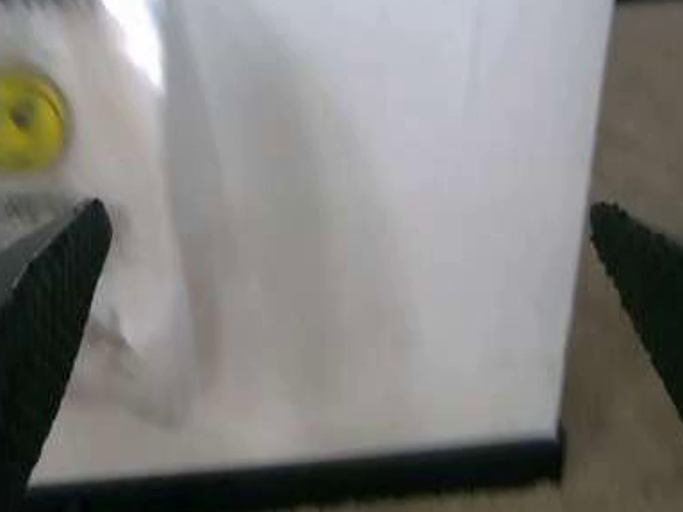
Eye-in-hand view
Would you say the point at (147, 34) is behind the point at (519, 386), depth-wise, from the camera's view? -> Nope
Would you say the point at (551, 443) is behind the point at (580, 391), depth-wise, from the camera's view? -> Nope
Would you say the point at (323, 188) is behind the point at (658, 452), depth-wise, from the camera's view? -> Nope
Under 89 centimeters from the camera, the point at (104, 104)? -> Yep
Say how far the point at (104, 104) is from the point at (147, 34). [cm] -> 6.3
